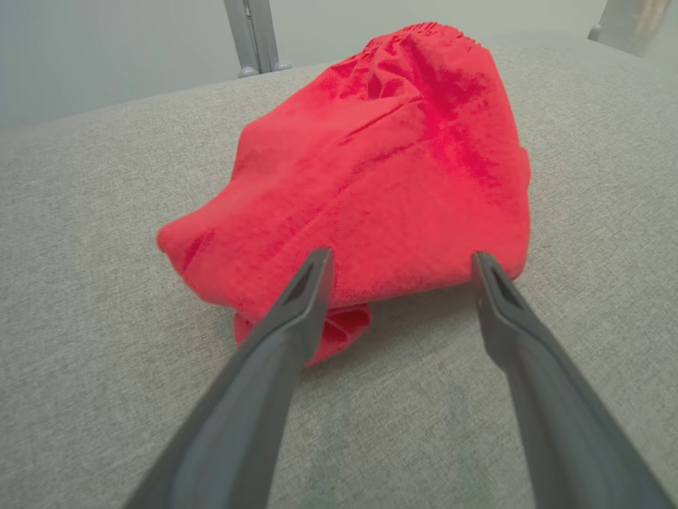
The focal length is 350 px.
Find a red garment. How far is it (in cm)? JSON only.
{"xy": [380, 174], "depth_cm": 14.2}
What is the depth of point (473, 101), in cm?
18.4
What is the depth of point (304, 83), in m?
0.337
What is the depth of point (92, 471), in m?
0.118
